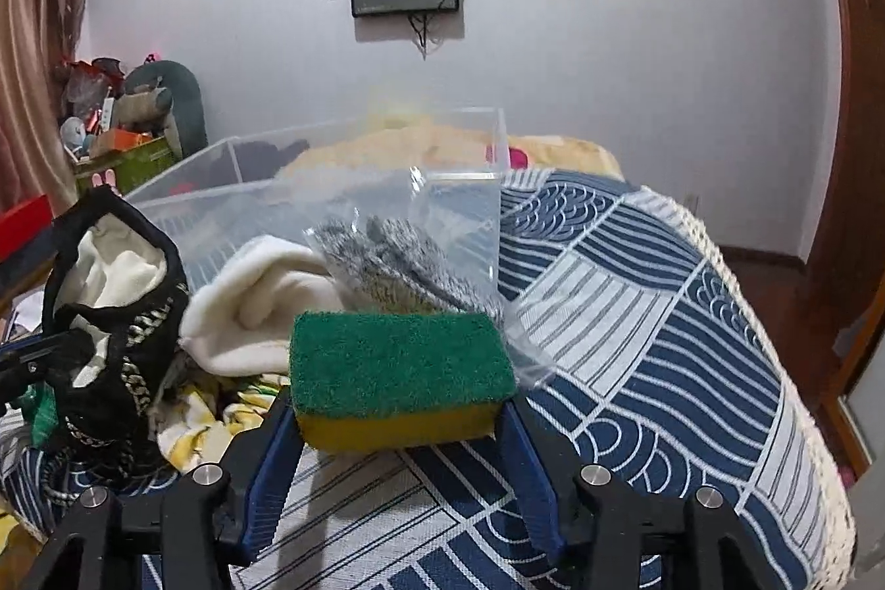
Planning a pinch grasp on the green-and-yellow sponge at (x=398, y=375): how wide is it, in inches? approx. 1.5 inches
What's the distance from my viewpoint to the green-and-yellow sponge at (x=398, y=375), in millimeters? approx. 105 millimeters
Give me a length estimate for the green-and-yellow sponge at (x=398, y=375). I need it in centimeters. approx. 5.9 centimeters
